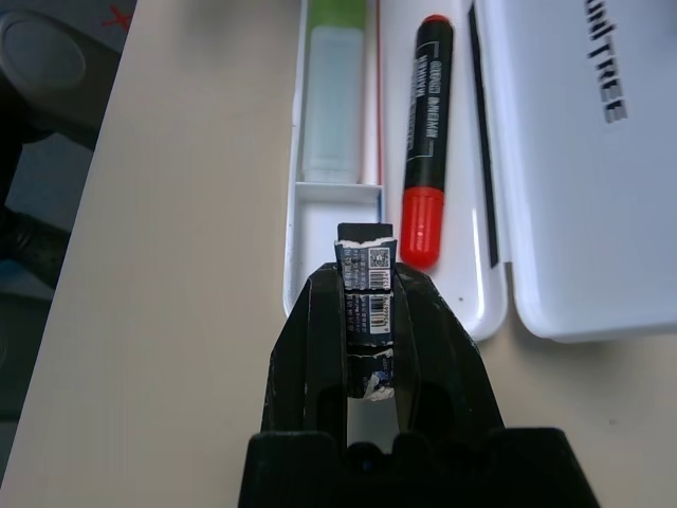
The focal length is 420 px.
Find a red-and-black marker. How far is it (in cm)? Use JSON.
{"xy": [431, 82], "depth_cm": 18.8}
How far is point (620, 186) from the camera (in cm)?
13.4
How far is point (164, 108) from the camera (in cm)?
19.5
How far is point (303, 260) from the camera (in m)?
0.17
